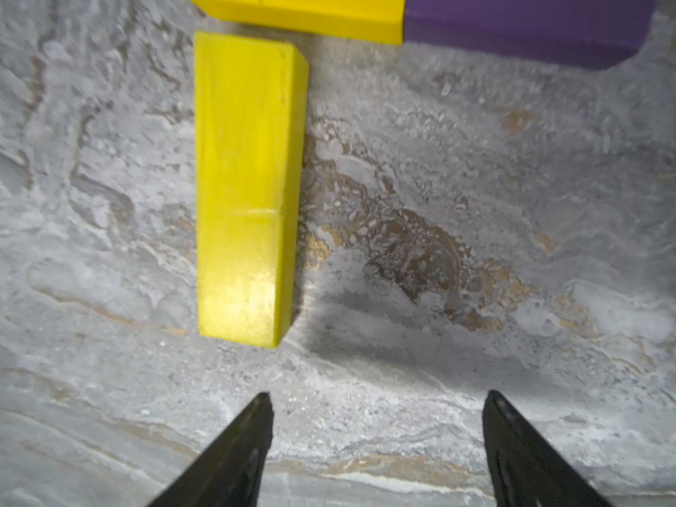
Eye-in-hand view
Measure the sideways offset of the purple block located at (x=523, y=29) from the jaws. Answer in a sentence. The sideways correction needed to align the end effector with the purple block located at (x=523, y=29) is 3.6 cm to the right.
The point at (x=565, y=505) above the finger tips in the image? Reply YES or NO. NO.
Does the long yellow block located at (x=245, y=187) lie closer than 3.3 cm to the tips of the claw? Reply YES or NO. NO
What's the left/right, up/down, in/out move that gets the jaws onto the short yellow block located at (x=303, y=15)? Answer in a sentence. Seen from the gripper's frame, the fingertips reach the short yellow block located at (x=303, y=15) by moving 2.2 cm to the left, 10.6 cm up and 3.5 cm forward.
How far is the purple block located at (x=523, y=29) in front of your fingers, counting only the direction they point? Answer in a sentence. Counting only the direction the gripper points, the purple block located at (x=523, y=29) is ahead of the jaw tips by 2.7 cm.
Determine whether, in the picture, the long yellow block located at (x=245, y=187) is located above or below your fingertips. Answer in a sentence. In the picture, the long yellow block located at (x=245, y=187) is above the fingertips.
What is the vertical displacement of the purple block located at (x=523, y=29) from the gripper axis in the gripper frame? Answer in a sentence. In the wrist camera image, the vertical offset of the purple block located at (x=523, y=29) from the gripper's pointing line is 10.2 cm up.
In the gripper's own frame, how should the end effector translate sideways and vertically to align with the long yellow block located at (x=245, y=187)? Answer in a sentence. The sideways and vertical offset from the gripper's axis to the long yellow block located at (x=245, y=187) is 4.2 cm to the left and 6.4 cm up.
